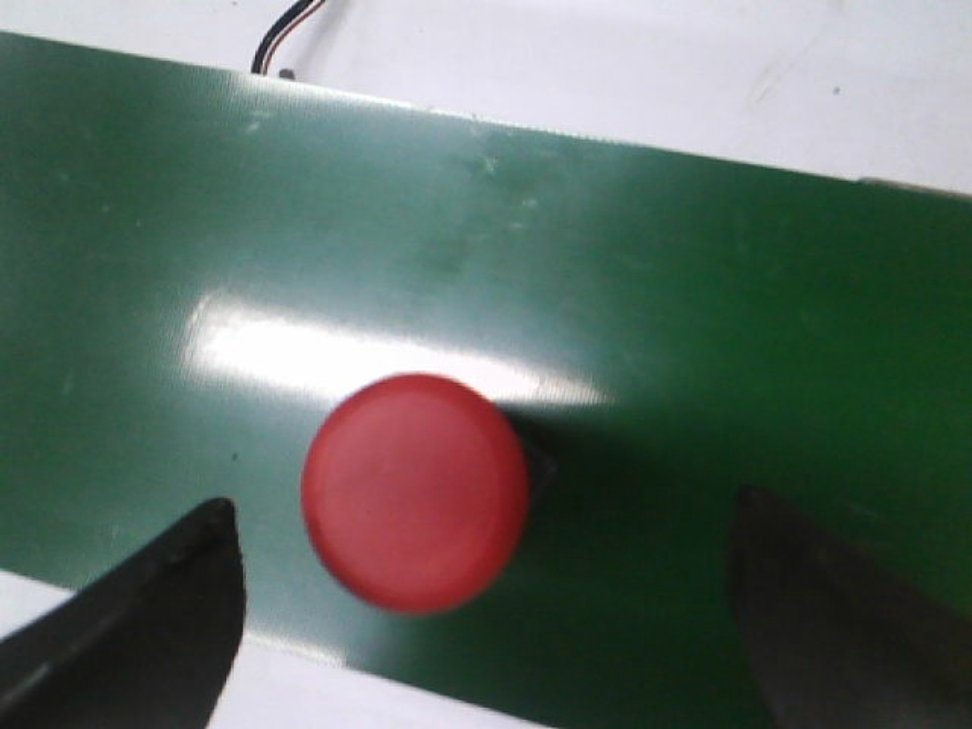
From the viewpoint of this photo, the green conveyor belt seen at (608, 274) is 19.8 centimeters away.
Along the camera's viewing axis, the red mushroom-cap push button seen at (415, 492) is 11.9 centimeters out.
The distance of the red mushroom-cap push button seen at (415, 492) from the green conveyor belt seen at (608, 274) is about 10.0 centimeters.
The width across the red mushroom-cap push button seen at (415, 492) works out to 3.8 centimeters.
